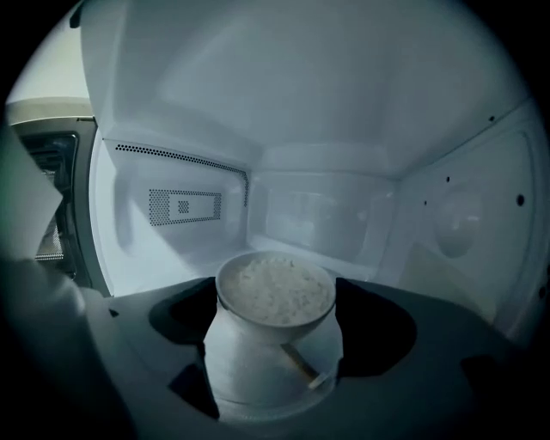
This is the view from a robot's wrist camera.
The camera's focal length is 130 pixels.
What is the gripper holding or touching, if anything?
It seems to be holding a white bowl of what looks like rice, though the contact isn't clearly visible.
How far does the camera sit from the point at (297,203)? Give it in cm. Tell me briefly.
The depth is 24.3 cm.
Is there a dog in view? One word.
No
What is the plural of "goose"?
The plural of "goose" is "geese".
Checking: how far is the point at (297,203) from the open microwave at (318,206)? Give it in cm. Tell me briefly.
Roughly 4.0 cm.
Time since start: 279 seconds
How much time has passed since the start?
279 seconds
The point at (215,169) is how far from the camera? Give it in cm. Tell me briefly.
Depth: 21.1 cm.
What's the distance from my viewpoint to the open microwave at (318,206)? Give it in cm. Tell me briefly.
Estimated at 22.4 cm.
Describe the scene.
A wide-angle wrist or gripper camera looks into the pale interior of an open microwave. A white bowl filled with what looks like white rice is at the front, by the dark gripper. Perforated vent panels are visible on the microwave's left wall.
